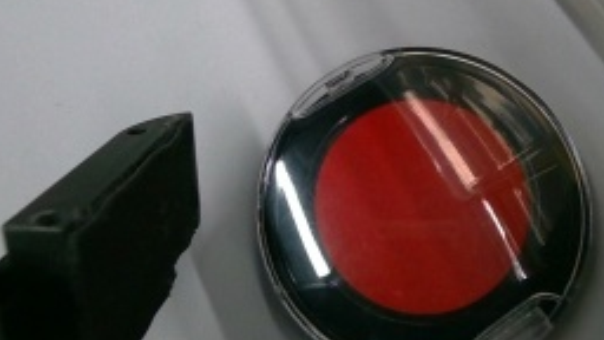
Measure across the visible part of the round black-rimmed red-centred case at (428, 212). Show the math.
True size ≈ 6.1 cm
Edge pixels: (258, 212), (588, 212)
Size in the image = 588 − 258 = 330 px
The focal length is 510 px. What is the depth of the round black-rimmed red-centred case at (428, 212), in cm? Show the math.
Depth = focal length × true size ÷ size in the image = 510 × 6.1 ÷ 330 = 9.4 cm
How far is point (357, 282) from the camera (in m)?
0.091
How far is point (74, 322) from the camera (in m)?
0.054
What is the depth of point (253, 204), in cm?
10.4
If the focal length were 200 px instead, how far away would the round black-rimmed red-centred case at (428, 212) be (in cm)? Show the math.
Depth = focal length × true size ÷ size in the image = 200 × 6.1 ÷ 330 = 3.7 cm
